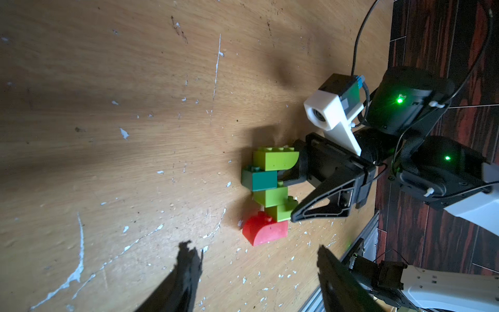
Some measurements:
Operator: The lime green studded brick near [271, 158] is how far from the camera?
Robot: 208 millimeters
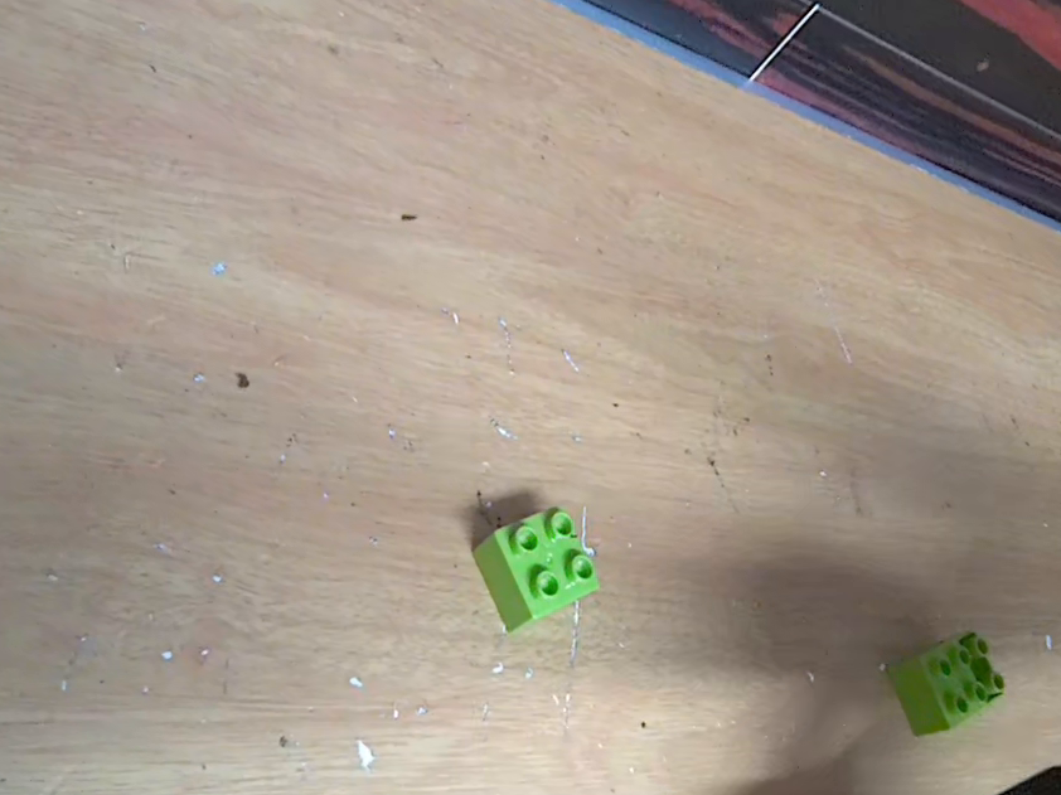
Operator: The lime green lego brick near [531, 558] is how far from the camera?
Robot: 296 millimeters
